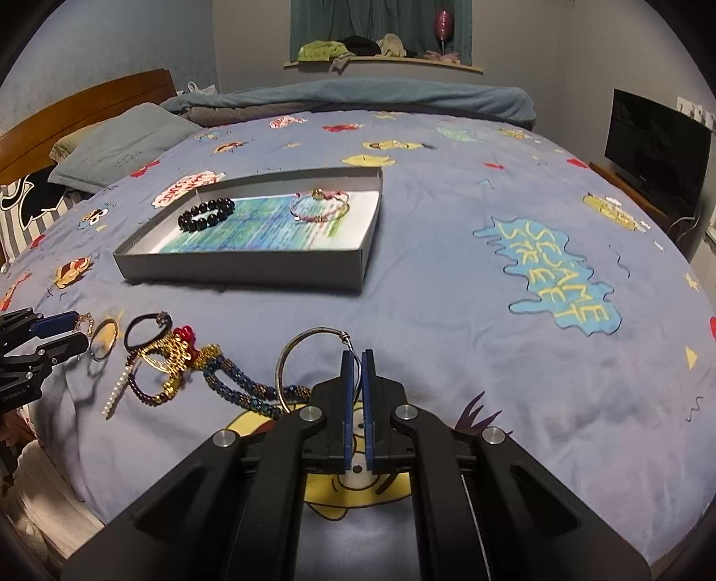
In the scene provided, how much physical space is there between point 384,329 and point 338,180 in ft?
0.767

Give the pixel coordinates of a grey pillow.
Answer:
[120,148]

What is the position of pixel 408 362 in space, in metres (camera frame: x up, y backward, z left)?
(-0.040, -0.155, -0.031)

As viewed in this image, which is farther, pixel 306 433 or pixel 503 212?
pixel 503 212

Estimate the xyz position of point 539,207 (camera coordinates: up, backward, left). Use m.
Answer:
(0.118, -0.302, -0.253)

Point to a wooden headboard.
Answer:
[85, 116]

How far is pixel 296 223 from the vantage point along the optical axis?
0.290 meters

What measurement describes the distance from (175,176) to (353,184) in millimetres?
506

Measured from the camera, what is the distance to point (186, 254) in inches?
7.88

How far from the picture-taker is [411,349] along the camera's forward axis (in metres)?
0.161

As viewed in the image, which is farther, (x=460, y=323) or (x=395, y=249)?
(x=395, y=249)

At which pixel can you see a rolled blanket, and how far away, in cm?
[358, 101], 96.8 cm

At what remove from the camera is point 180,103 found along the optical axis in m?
0.986

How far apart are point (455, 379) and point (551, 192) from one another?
395 millimetres

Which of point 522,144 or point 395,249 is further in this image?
point 522,144

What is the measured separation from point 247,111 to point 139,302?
117.3 cm

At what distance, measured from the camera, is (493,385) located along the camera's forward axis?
0.143m

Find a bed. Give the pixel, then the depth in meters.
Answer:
(447, 250), 0.236 meters

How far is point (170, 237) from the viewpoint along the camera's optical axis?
12.19 inches

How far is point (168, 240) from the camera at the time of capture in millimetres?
303

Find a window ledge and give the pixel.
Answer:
[384, 59]

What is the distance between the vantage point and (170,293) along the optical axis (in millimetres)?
217

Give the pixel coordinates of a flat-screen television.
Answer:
(655,148)
